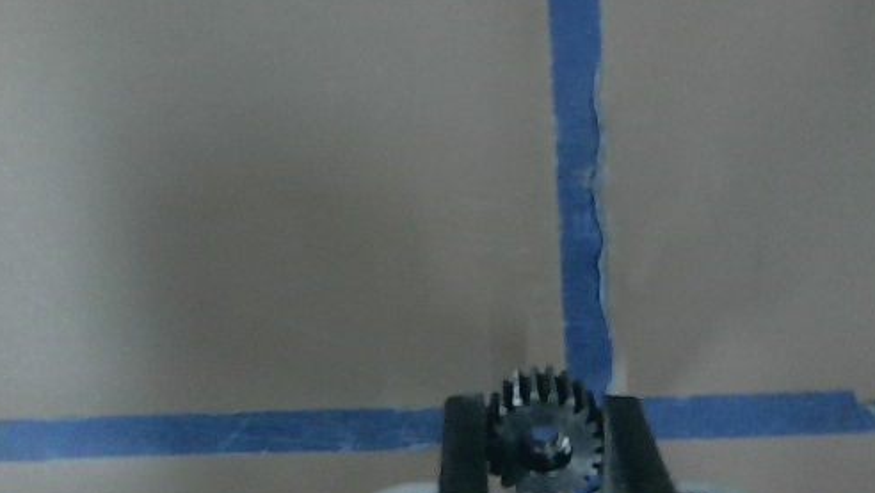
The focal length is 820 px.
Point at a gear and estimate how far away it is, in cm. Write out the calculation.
Location: (546, 422)
Edges: (489, 432), (602, 432)
Apparent size = 602 - 489 = 113 px
Physical size: about 2.0 cm
Distance = focal length * physical size / apparent size = 820 * 2.0 / 113 = 14.5 cm
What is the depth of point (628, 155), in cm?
16.7
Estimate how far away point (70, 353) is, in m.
0.18
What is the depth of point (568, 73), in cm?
16.4
